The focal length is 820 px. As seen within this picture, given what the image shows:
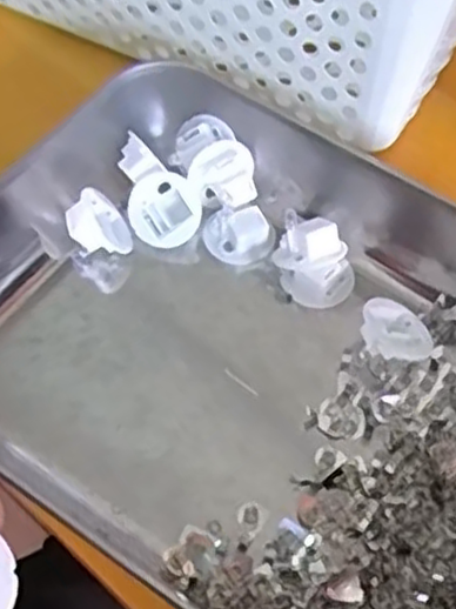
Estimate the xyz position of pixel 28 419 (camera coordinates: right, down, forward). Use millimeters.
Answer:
(-81, 47, 330)

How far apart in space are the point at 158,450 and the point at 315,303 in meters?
0.096

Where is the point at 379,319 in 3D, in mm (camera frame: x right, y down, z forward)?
(63, 6, 339)

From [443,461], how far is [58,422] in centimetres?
15.5

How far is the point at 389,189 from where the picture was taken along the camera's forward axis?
0.369 metres

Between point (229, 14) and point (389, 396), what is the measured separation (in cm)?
18.3

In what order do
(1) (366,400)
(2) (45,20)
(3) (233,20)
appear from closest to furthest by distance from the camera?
(1) (366,400), (3) (233,20), (2) (45,20)

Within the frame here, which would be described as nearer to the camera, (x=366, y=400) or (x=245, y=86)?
(x=366, y=400)

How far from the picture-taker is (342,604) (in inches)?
11.32

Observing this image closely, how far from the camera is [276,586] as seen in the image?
0.292m

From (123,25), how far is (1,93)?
0.284ft

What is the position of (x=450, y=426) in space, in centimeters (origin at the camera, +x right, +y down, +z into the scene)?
(9.0, 5.0, 33.0)

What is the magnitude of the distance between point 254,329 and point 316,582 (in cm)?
11.4

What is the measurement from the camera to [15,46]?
0.454 meters

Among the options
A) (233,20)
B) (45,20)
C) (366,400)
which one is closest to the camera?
(366,400)

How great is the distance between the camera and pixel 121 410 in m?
0.336

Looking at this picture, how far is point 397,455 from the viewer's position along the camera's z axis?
32.1 cm

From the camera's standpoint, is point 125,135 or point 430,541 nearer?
point 430,541

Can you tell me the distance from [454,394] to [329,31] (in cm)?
16.3

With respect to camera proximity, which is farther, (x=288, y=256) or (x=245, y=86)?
(x=245, y=86)

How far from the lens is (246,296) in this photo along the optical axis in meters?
0.368

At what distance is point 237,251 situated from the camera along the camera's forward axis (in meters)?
0.373

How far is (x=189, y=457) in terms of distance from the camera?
1.071 feet
